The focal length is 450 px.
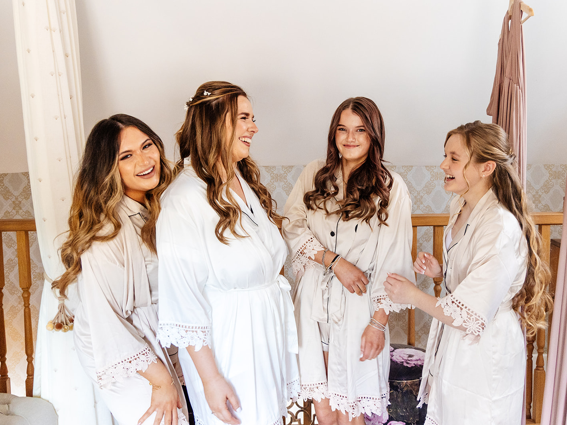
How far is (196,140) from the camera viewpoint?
1624 millimetres

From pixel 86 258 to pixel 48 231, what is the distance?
69cm

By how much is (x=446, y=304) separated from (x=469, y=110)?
2004 mm

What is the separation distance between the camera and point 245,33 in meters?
2.73

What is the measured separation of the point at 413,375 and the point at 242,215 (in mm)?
1303

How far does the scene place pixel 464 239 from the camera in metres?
1.74

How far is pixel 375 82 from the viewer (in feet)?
9.81

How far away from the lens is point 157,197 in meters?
1.78

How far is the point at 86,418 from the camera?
2.13 m

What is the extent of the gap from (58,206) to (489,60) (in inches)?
105

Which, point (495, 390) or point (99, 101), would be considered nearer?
point (495, 390)

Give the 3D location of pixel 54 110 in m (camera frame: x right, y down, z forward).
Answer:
(-1.05, -0.47, 2.07)

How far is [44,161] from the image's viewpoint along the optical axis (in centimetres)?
207

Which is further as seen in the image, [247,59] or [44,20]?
[247,59]

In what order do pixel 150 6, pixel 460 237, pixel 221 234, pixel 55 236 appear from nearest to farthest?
pixel 221 234
pixel 460 237
pixel 55 236
pixel 150 6

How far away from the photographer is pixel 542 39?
2788 millimetres

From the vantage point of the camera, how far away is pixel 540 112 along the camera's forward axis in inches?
127

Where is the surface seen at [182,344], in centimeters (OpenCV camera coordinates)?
(-33, 43, 146)

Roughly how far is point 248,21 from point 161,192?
4.61ft

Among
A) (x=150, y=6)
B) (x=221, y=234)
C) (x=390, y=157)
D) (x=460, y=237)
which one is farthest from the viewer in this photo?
(x=390, y=157)

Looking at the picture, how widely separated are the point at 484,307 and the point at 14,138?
3.24m

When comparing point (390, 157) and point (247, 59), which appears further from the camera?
point (390, 157)

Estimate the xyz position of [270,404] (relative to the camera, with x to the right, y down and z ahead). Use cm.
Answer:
(-5, 70, 163)
